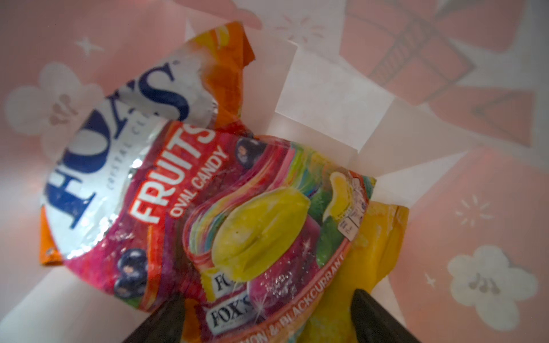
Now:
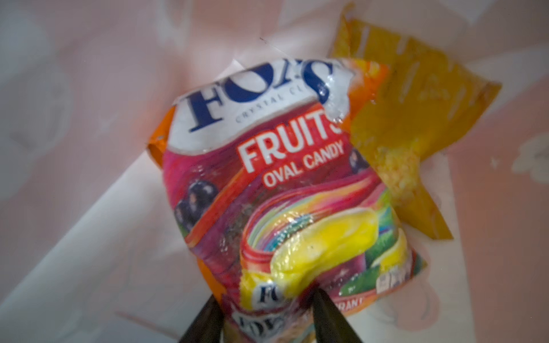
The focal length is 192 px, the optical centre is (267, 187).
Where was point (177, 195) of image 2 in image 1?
moved
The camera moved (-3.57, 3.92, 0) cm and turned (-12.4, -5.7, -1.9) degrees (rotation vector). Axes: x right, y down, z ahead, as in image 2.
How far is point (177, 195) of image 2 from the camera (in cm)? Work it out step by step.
Match in image 1: it moved, so can't triangulate
Depth ~ 7.8 cm
